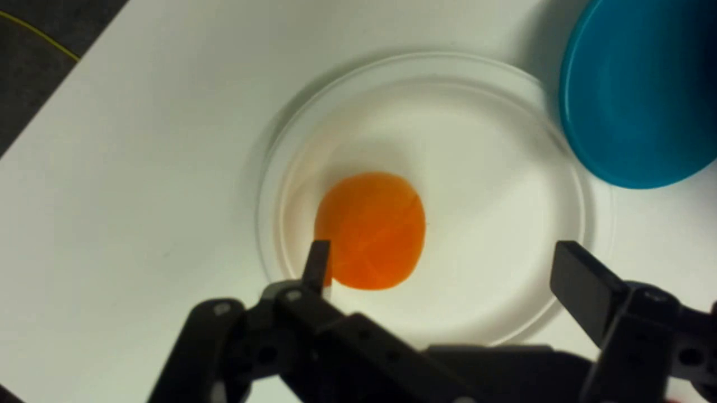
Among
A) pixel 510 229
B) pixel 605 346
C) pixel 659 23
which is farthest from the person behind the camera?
pixel 510 229

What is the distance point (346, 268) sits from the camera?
0.585 ft

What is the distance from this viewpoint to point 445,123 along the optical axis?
0.646 feet

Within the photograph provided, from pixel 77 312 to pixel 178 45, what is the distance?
184 millimetres

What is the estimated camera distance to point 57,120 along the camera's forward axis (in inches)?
8.65

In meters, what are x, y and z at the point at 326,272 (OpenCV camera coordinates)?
(-0.011, 0.023, 0.135)

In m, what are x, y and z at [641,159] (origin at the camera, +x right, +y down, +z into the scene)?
(0.126, -0.019, 0.184)

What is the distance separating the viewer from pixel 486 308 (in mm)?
231

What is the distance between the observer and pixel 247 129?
21.2cm

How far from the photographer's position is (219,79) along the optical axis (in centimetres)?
20.5

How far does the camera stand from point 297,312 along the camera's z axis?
108 mm

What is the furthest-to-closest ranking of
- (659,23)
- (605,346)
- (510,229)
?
(510,229), (659,23), (605,346)

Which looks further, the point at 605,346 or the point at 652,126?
the point at 652,126

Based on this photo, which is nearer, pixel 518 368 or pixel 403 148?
pixel 518 368

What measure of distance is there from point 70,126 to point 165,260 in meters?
0.09

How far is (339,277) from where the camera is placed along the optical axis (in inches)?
7.14

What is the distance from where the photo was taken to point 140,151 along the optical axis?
222 millimetres

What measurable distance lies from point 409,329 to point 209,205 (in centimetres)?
13.5

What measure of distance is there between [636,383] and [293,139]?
0.16 metres

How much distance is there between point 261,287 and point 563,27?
0.21 metres

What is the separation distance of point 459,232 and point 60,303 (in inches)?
9.90

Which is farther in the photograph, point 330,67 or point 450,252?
point 450,252

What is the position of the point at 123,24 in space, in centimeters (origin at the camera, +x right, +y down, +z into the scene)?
(-11.5, -8.7, 20.1)
